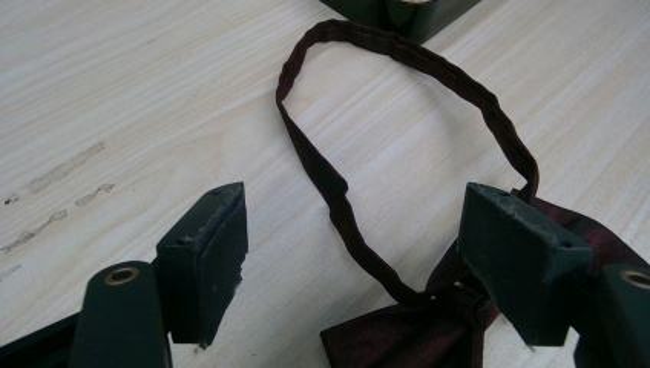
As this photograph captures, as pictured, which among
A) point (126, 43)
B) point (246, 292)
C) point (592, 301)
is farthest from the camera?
point (126, 43)

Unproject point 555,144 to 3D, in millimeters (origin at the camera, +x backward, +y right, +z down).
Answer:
(-171, 121, -20)

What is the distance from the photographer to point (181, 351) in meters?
0.12

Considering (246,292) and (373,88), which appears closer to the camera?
(246,292)

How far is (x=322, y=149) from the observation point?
0.17 metres

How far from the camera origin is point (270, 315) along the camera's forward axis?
0.437 feet

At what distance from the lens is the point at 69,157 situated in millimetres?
168

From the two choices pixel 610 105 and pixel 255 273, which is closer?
pixel 255 273

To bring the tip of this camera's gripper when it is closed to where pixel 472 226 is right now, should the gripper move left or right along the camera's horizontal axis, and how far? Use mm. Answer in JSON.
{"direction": "right", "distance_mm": 30}

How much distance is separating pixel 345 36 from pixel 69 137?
165 mm

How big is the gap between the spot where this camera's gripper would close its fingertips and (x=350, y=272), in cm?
4.2

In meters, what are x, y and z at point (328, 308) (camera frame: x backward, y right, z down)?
(-0.134, 0.002, 0.051)

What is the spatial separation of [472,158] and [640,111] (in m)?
0.10

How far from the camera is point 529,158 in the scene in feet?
0.51

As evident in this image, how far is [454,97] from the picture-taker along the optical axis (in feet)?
0.61

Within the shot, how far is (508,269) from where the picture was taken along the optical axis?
0.08 meters

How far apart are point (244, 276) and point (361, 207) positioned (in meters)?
0.06

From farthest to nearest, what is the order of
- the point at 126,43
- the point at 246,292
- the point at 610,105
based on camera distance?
the point at 126,43 → the point at 610,105 → the point at 246,292

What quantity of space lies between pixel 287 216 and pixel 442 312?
7.5 centimetres

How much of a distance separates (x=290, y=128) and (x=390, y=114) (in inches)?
2.16

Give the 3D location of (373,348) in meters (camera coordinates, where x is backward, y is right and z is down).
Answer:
(-0.124, 0.019, 0.062)

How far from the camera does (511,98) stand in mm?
186

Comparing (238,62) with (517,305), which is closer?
(517,305)

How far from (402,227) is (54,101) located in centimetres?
20.2

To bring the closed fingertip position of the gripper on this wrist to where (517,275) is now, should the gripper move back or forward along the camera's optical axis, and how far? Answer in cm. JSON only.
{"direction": "back", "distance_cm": 3.8}

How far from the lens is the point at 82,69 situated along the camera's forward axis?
0.20 m

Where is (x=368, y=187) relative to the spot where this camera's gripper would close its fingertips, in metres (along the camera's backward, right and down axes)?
(-0.047, 0.011, -0.004)
